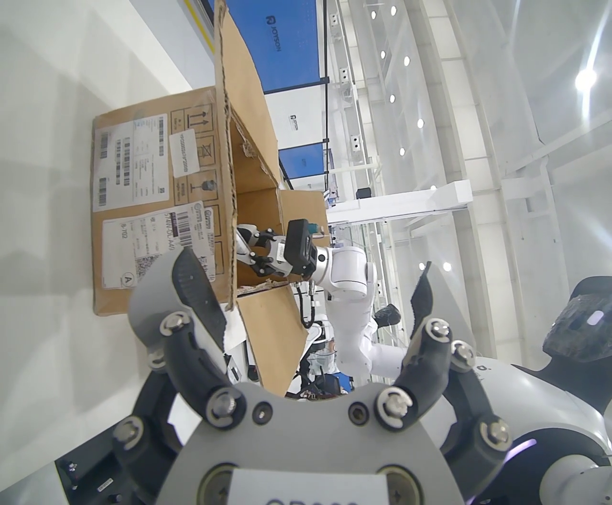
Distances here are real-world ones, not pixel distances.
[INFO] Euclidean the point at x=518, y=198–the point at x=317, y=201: 5217 millimeters
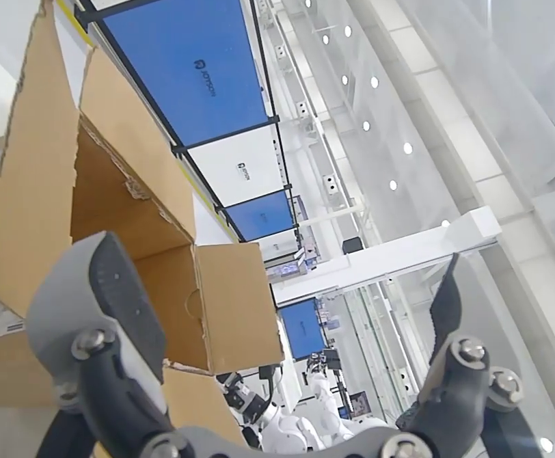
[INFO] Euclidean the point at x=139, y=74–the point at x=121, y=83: 2577 millimeters
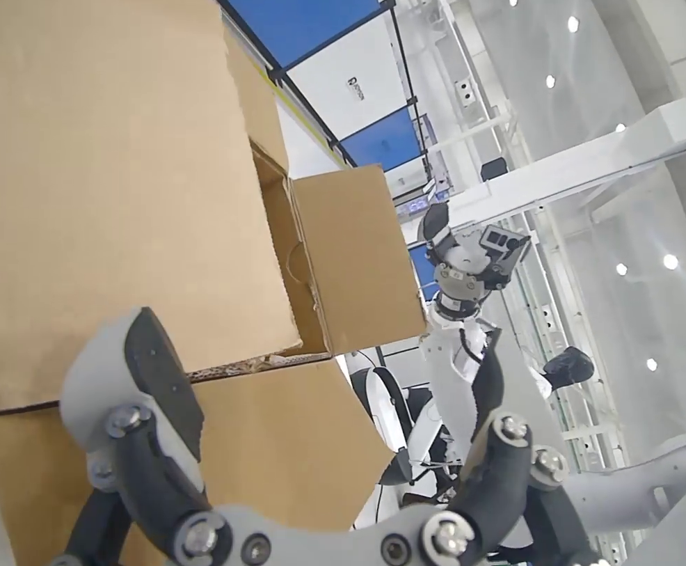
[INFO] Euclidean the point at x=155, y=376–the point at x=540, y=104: 6693 millimeters
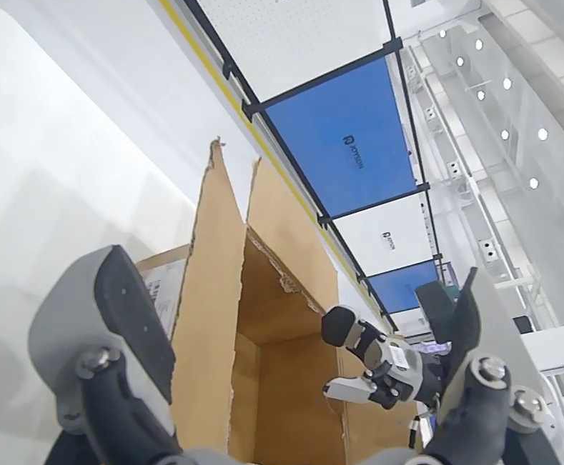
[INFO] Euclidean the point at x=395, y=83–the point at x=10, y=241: 2629 millimeters
